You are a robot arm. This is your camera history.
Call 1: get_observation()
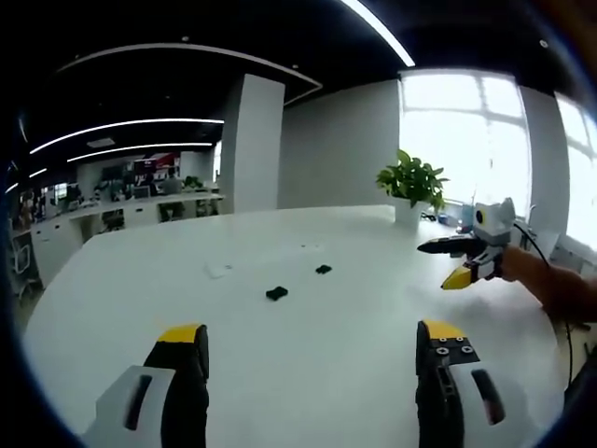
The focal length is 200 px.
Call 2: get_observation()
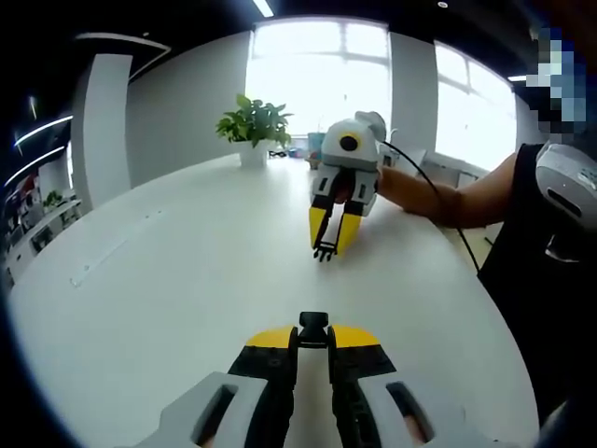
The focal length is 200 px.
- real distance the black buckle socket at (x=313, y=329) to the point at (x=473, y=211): 40.3 cm
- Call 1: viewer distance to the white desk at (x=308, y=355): 17.7 cm
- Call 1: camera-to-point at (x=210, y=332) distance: 19.0 cm
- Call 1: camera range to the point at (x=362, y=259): 44.3 cm
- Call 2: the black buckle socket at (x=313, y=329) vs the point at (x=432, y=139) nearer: The black buckle socket at (x=313, y=329)
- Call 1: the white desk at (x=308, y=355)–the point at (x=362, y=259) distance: 30.2 cm
